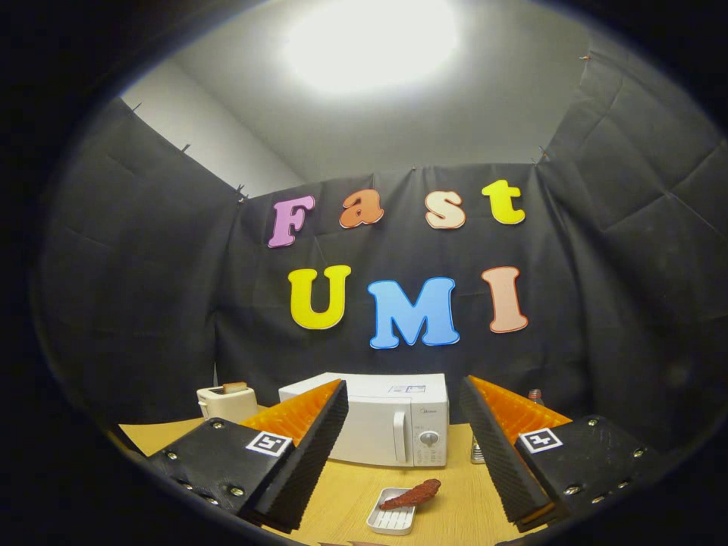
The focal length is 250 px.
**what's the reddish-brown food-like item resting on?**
It's resting on a small white slotted dish on the table.

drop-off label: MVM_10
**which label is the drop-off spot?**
MVM_10

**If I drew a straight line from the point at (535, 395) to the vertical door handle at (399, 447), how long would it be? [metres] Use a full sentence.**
The 3D distance between the point at (535, 395) and the vertical door handle at (399, 447) comes to 0.320 m.

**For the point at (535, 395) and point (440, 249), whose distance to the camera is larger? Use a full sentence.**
Out of the point at (535, 395) and point (440, 249), the one further from the camera is point (440, 249).

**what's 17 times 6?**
102

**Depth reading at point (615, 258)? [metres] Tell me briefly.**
The range from the camera to point (615, 258) is 0.484 m.

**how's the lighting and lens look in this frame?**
bright overhead glare, fisheye with dark edges

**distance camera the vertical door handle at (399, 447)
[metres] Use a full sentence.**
The z-distance from the camera to the vertical door handle at (399, 447) is 0.381 m.

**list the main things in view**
microwave, toaster, white dish, reddish-brown item, colored letters, black curtain, gripper fingers

